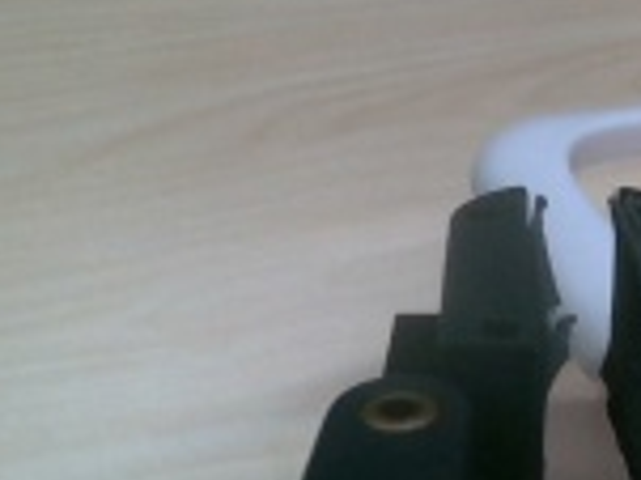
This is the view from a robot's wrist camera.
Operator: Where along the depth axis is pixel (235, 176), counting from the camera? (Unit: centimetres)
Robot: About 37.0 centimetres.
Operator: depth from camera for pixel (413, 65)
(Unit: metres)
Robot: About 0.386 metres.
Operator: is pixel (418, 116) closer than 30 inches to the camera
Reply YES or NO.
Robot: YES.
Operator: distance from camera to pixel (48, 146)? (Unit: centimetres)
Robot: About 36.9 centimetres.
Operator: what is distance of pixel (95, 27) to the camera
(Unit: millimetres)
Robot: About 383 millimetres.
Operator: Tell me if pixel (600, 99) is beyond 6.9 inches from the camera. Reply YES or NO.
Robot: YES.
